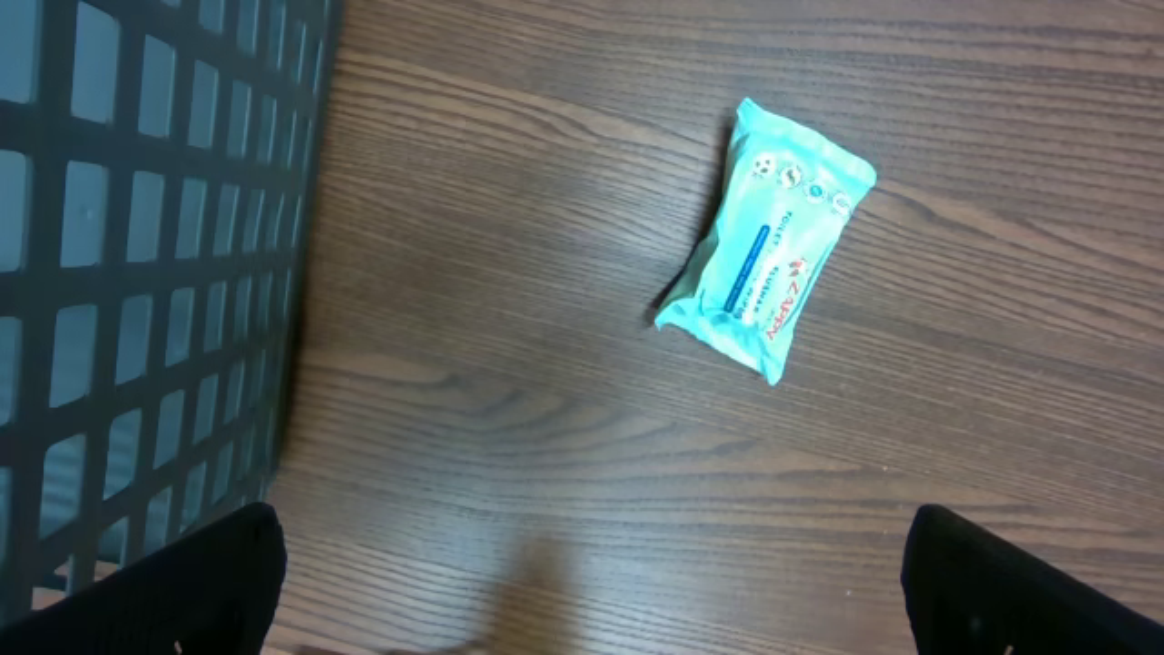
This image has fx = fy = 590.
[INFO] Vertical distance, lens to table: 0.339m
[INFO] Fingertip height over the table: 0.250m
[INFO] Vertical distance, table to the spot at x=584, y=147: 0.000m
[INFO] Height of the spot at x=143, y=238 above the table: 0.164m
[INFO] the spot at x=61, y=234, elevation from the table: 0.195m
